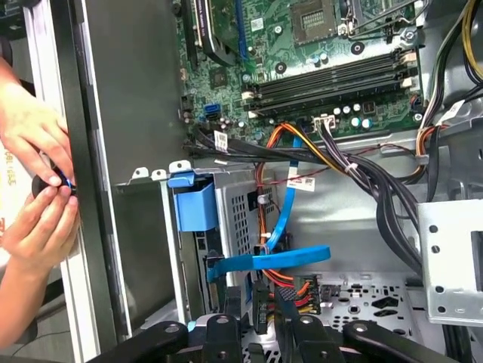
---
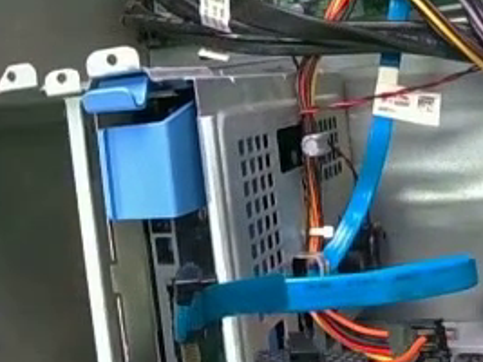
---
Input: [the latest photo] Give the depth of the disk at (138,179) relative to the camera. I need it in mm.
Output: 199 mm
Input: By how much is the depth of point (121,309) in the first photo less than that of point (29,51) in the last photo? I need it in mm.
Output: 49 mm
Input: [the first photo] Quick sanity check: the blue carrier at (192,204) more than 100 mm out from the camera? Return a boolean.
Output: true
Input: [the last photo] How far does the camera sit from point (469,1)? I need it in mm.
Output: 243 mm
